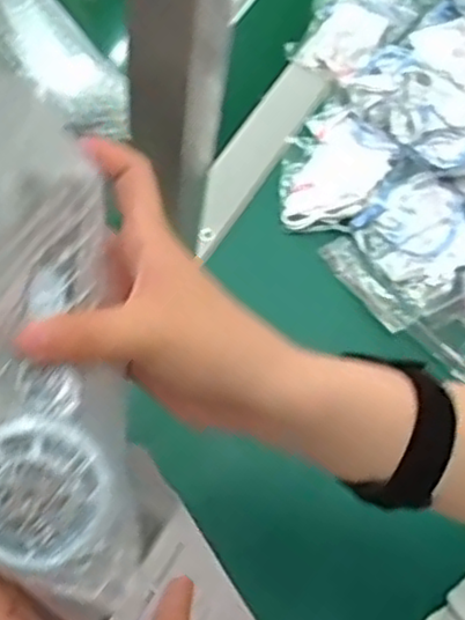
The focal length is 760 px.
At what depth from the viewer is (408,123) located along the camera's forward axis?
25.28 inches

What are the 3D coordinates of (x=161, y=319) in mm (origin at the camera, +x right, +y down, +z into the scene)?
(-28, 4, 298)

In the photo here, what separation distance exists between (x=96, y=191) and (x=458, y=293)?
0.38 meters

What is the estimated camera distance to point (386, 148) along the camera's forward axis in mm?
646

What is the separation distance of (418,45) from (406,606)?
1.523ft

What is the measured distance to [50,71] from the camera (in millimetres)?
605

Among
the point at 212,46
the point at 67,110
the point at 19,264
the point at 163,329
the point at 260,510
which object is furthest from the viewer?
the point at 67,110

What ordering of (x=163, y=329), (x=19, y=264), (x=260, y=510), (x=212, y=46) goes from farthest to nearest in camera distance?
(x=260, y=510), (x=212, y=46), (x=163, y=329), (x=19, y=264)

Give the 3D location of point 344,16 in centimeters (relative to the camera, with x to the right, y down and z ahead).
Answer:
(10.1, -26.8, 69.5)

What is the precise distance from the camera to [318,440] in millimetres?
330

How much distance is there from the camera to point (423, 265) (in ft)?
2.00

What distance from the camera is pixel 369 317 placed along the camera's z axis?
23.51 inches

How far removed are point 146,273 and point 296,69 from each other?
44.6 centimetres

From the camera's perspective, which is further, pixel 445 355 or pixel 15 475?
pixel 445 355

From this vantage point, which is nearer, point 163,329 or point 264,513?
point 163,329

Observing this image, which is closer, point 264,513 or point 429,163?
point 264,513

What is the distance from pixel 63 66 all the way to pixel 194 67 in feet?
1.00

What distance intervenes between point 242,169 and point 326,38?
0.14 metres

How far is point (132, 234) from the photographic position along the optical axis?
30.7cm

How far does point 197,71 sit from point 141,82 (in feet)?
0.12

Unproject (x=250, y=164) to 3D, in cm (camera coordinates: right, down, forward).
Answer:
(1.6, -13.6, 71.2)

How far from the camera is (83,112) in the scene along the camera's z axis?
59.5cm

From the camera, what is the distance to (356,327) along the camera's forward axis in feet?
1.99
